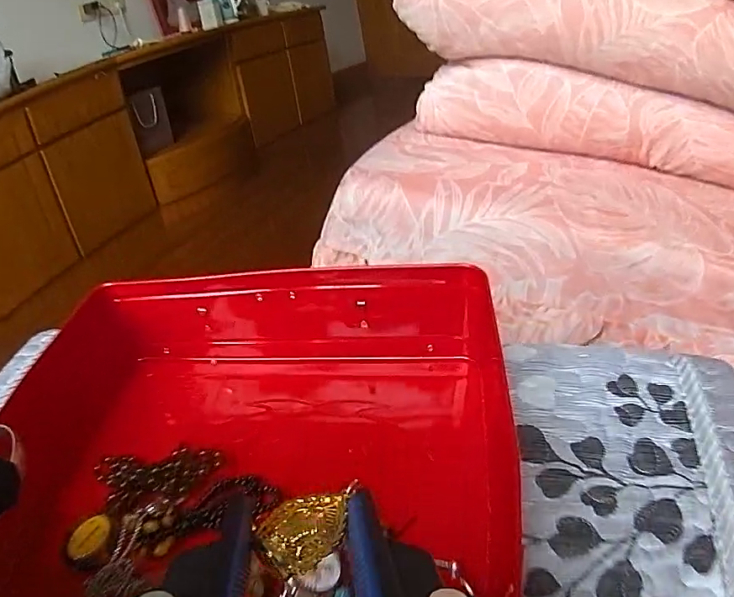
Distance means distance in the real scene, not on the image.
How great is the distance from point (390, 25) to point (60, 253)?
3.128m

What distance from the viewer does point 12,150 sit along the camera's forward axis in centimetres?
122.1

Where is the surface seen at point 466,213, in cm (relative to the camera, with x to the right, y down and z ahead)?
(12.7, -10.9, 64.7)

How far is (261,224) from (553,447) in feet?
5.023

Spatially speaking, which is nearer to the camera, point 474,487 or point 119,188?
point 474,487

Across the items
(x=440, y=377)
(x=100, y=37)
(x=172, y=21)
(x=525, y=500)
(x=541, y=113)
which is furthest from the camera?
(x=172, y=21)

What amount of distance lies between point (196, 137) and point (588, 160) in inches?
62.40

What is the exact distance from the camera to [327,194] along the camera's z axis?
1839 millimetres

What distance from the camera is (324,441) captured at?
0.272 meters

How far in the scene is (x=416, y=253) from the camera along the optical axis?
677 mm

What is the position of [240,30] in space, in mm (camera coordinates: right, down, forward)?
(-504, -1192, 2005)

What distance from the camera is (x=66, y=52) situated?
170.2 centimetres

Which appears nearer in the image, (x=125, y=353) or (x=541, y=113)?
(x=125, y=353)

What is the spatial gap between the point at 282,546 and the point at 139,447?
7.91 inches

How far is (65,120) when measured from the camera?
4.476 ft

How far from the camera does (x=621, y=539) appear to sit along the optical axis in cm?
20.1

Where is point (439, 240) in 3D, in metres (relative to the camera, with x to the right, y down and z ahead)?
(0.093, -0.076, 0.658)

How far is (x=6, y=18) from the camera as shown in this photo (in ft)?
4.655

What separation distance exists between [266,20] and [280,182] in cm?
87.7

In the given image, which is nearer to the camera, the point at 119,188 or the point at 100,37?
the point at 119,188

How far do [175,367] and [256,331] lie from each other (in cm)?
6.7

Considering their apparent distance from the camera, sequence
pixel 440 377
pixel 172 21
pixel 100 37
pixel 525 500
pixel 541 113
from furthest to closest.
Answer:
pixel 172 21, pixel 100 37, pixel 541 113, pixel 440 377, pixel 525 500

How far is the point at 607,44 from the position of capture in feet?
2.002
